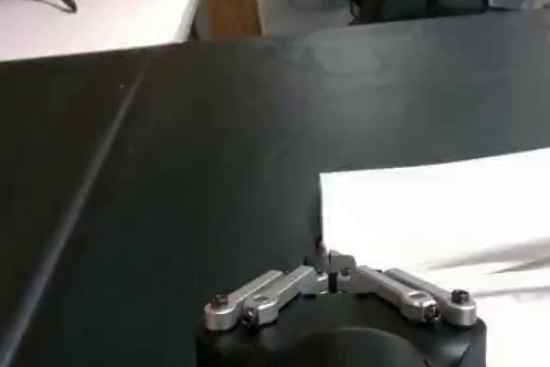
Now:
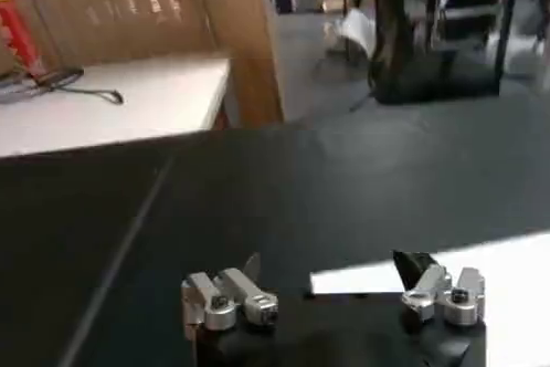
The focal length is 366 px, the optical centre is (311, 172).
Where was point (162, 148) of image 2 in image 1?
[130, 60]
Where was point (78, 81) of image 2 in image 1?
out of view
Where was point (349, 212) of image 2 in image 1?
[353, 129]
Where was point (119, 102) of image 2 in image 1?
[72, 10]
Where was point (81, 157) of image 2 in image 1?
[30, 69]
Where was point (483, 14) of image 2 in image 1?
out of view
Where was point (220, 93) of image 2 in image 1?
[192, 4]
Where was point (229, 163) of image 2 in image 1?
[210, 76]
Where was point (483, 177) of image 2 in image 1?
[497, 93]
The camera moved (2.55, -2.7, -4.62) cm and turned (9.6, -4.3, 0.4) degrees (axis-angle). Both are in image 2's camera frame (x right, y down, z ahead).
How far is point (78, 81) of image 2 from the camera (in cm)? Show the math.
In image 1: out of view, so can't triangulate
Estimated depth ≈ 105.5 cm
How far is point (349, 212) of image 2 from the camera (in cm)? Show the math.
In image 1: (353, 129)
Lens distortion: small
Without the rotation = (353, 129) rotated by (-9.6, 4.3, -0.4) degrees = (381, 190)
Shift in x = 381 - 349 = 32 px
Pixels from centre = 381 - 311 = 70 px
Depth = (focal length * move right - pixels from centre * move ahead) / shift = (366 * 2.55 - 70 * (-4.62)) / 32 = (933.3 - (-323.4)) / 32 = 1256.7 / 32 = 39.3 cm
